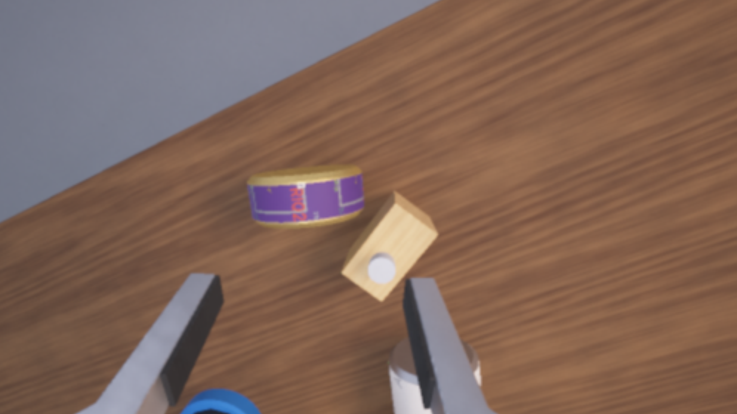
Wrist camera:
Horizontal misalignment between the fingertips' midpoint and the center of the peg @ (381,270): 0.045 m
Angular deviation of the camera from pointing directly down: 11 degrees
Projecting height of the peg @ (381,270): 0.014 m
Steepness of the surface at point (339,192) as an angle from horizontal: 45 degrees
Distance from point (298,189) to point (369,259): 0.075 m
